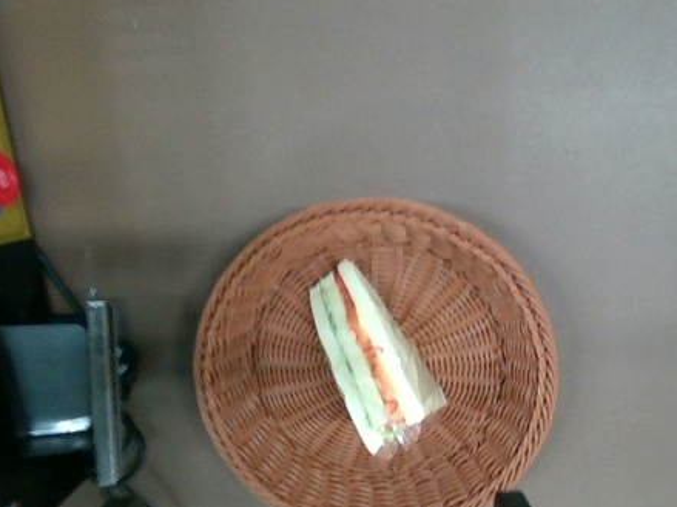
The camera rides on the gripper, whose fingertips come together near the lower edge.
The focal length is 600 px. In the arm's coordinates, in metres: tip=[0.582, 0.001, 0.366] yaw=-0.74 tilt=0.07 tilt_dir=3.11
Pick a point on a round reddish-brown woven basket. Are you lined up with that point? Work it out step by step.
Round reddish-brown woven basket: at (460, 296)
Going straight down, the gripper lands at: (401, 280)
Offset right in the picture ≈ 0.048 m
Offset up in the picture ≈ -0.014 m
Picture right, in the arm's axes = (cos(yaw), sin(yaw)) = (cos(-0.74), sin(-0.74)) = (0.738, -0.674)
Picture up, in the arm's axes = (-sin(yaw), cos(yaw)) = (0.674, 0.738)
Move = offset right × picture right + offset up × picture up = 0.048 × (0.738, -0.674) + (-0.014) × (0.674, 0.738) = (0.026, -0.043) m
New position = tip + move = (0.582, 0.001) + (0.026, -0.043) = (0.608, -0.042) m
Distance to move = √(0.026² + (-0.043)²) = 0.050 m
Lined up (within 0.02 m)? 0.050 ≥ 0.02, so no
